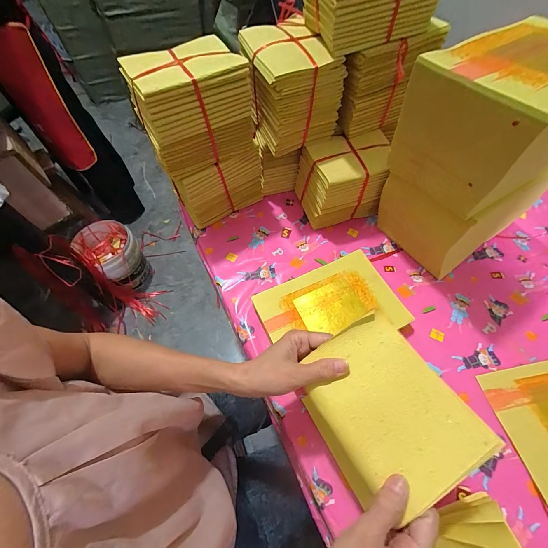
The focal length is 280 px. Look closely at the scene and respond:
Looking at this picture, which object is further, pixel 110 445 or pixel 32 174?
pixel 32 174

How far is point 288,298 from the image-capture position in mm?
480

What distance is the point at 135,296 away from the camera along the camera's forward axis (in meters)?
1.287

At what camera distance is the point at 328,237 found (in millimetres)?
581

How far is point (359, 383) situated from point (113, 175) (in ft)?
5.993

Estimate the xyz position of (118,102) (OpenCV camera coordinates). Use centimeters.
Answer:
(-114.9, -126.5, 205.6)

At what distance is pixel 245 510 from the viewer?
18.93 inches

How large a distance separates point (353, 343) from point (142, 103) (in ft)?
1.349

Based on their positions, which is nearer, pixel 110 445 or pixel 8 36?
pixel 110 445

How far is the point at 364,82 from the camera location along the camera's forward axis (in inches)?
17.29

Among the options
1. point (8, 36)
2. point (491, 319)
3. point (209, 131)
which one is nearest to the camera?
point (209, 131)

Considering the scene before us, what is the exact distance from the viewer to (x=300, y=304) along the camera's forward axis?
0.473m

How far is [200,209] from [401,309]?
41.4cm

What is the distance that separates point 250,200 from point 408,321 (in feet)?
1.307

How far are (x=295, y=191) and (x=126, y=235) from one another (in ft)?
3.130

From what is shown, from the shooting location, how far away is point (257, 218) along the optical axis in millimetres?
608

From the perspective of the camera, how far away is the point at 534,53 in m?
0.321

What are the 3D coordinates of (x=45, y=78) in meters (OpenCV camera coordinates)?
(-0.899, -0.768, 1.095)

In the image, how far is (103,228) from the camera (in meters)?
1.239

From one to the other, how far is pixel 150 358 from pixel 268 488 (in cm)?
36.7

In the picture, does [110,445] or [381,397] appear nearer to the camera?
[110,445]

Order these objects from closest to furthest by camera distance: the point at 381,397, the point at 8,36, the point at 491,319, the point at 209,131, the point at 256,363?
the point at 381,397 → the point at 256,363 → the point at 209,131 → the point at 491,319 → the point at 8,36

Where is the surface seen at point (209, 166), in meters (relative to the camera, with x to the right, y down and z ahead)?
(-0.114, -0.189, 0.489)
